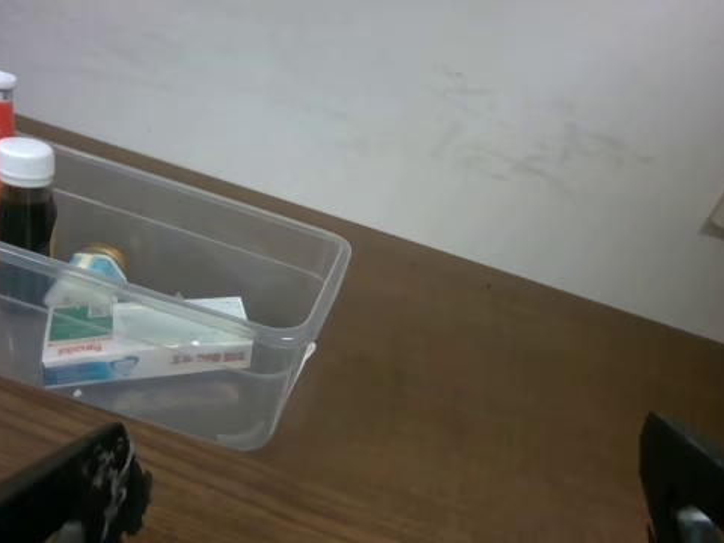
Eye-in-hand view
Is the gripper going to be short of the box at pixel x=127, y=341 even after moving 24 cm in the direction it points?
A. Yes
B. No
B. No
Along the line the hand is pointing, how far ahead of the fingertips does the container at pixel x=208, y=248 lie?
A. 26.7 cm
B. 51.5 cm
A. 26.7 cm
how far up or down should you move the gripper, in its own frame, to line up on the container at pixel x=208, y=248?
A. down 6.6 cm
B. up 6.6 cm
A. down 6.6 cm
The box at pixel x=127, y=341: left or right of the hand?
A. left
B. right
A. left
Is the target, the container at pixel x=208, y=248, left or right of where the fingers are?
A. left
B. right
A. left
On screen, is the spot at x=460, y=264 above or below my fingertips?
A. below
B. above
B. above
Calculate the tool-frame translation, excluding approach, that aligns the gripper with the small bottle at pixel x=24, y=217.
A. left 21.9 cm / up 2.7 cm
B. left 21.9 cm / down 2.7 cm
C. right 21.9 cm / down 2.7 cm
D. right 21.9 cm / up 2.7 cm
B. left 21.9 cm / down 2.7 cm
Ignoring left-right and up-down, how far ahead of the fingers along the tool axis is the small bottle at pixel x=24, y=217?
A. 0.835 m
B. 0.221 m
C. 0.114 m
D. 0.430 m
B. 0.221 m
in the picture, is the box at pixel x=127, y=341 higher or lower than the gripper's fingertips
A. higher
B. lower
A. higher
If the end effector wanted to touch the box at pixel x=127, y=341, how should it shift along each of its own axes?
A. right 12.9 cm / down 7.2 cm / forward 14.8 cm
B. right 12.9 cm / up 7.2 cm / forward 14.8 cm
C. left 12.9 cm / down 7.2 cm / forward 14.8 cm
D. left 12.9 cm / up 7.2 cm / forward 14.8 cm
C. left 12.9 cm / down 7.2 cm / forward 14.8 cm
